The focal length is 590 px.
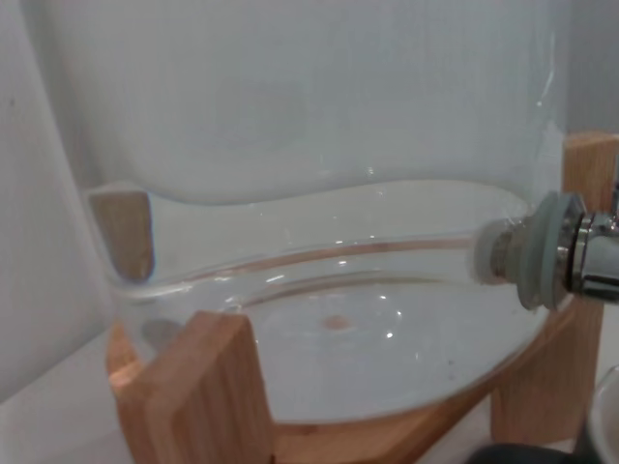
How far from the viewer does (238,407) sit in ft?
0.42

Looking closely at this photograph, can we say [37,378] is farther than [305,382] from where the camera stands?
Yes

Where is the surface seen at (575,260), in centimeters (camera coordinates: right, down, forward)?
(7.1, 0.7, 15.4)

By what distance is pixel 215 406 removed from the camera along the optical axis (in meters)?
0.12

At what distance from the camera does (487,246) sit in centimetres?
16.7

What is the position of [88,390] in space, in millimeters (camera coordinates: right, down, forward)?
(-125, 91, 346)

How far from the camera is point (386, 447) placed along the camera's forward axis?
0.471ft

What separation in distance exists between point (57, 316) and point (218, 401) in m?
0.29

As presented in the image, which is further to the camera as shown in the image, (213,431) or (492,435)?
(492,435)

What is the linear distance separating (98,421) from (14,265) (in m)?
0.11

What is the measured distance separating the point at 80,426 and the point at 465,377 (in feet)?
0.77

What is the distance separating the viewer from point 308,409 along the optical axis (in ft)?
0.52

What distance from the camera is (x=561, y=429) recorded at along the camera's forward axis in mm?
260

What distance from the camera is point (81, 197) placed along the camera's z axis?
382 mm

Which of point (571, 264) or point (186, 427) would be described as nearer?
point (186, 427)

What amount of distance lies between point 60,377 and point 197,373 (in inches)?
11.06

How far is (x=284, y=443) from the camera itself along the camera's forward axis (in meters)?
0.15
